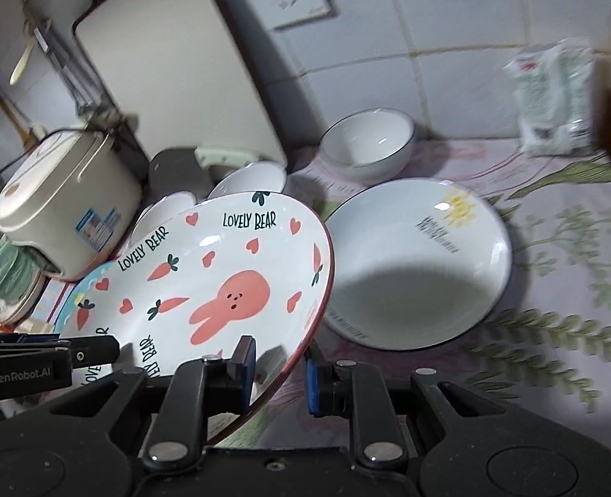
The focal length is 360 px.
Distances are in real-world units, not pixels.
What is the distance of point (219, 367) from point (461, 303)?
0.256 metres

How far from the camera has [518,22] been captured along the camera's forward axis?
299 millimetres

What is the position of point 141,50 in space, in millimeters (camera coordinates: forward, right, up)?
(431, -229, 289)

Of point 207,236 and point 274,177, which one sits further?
point 274,177

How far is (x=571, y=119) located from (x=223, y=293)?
42.1 cm

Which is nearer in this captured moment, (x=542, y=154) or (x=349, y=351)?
(x=349, y=351)

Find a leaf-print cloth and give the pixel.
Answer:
(574, 318)

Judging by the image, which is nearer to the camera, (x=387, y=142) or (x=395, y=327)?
(x=395, y=327)

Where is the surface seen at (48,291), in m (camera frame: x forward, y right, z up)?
(0.610, -0.527, -0.083)

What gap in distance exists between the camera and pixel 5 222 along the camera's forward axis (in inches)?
17.60

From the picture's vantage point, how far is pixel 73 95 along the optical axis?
1.679ft

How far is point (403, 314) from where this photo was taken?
0.319m

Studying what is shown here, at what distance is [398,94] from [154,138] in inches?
15.41

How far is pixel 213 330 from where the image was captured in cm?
18.3

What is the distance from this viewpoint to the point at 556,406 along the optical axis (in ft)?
0.730

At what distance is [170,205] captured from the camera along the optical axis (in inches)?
20.22

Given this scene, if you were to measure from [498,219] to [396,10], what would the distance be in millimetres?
255

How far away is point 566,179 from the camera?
34.5 centimetres

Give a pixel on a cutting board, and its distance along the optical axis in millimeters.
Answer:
(178,63), 435 millimeters

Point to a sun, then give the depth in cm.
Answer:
(458, 209), 34.8 cm
